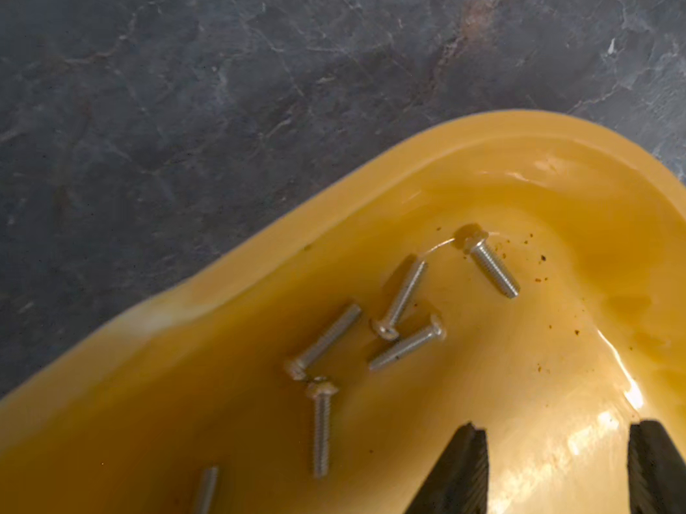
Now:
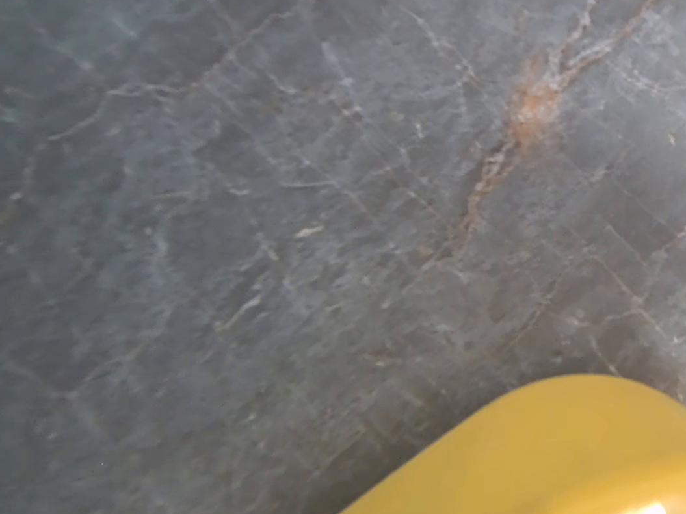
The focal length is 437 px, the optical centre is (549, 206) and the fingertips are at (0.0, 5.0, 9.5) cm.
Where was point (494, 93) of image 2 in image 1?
[450, 5]
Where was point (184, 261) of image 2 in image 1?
[238, 90]
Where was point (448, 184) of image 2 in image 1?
[420, 58]
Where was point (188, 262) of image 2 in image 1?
[241, 92]
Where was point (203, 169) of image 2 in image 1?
[254, 33]
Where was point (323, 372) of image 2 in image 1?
[335, 172]
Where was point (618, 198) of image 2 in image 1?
[533, 79]
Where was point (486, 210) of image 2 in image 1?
[445, 78]
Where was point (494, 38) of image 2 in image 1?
out of view
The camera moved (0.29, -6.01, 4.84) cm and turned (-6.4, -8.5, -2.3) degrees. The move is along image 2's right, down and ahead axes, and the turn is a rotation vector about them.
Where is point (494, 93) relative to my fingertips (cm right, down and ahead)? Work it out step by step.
Match in image 1: (450, 5)
Lens distortion: small, but non-square pixels can throw off triangulation
Estimated depth ≈ 10.1 cm
Right of the camera ≈ -1.3 cm
Down from the camera ≈ -2.4 cm
Offset = (right, down, depth) - fingertips = (-1.3, -2.4, 10.1) - (0.0, 5.0, 9.5) = (-1.3, -7.4, 0.6) cm
Would the fingertips close on that exact spot? no
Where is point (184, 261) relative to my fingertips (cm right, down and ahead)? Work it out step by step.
Match in image 1: (238, 90)
Lens distortion: small
Without the rotation = (238, 90) rotated by (6.4, 8.5, 2.3) degrees = (323, 38)
Parallax in y = 38 - 261 = -223 px
Pixels from centre = 38 - 206 = -168 px
Depth = (focal length * move down - pixels from centre * move ahead) / parallax = (437 * (-6.01) - (-168) * 4.84) / (-223) = (-2626.37 - (-813.12)) / (-223) = -1813.25 / (-223) = 8.1 cm
Right of the camera = (x - centre x) * depth / focal length = (184 - 549) * 8.1 / 437 = -6.8 cm
Down from the camera = (y - centre y) * depth / focal length = (261 - 206) * 8.1 / 437 = 1.0 cm
Offset = (right, down, depth) - fingertips = (-6.8, 1.0, 8.1) - (0.0, 5.0, 9.5) = (-6.8, -4.0, -1.4) cm
Would the fingertips close on that exact spot? no
